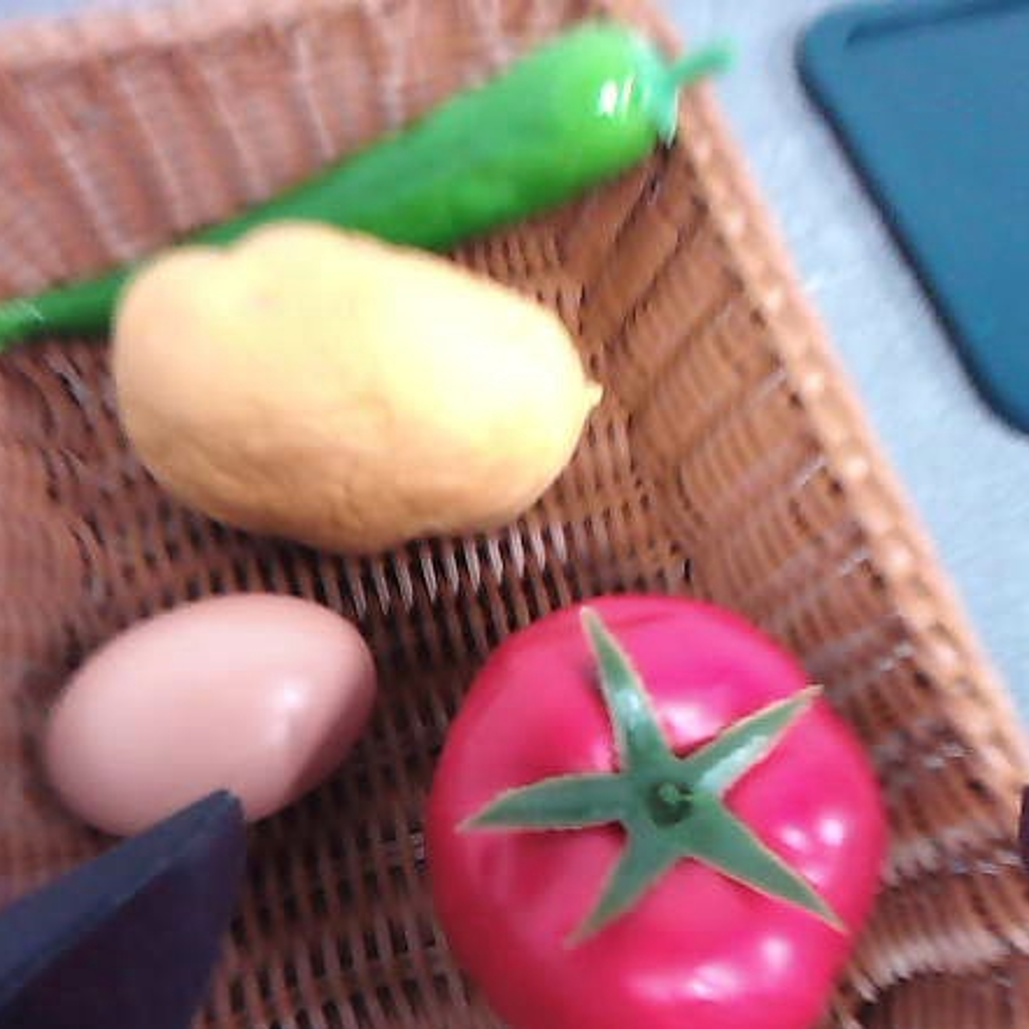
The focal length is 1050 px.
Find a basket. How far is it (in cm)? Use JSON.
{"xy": [47, 150], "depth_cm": 24.8}
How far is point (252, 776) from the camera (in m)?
0.20
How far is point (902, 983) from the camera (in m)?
0.21
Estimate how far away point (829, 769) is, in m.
0.17
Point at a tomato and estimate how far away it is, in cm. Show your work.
Pixel: (657, 836)
Edges: (437, 767), (866, 910)
Apparent size = √((866 - 437)² + (910 - 767)²) = 452 px
Actual size ≈ 7.4 cm
Depth = focal length × actual size / apparent size = 1050 × 7.4 / 452 = 17.2 cm
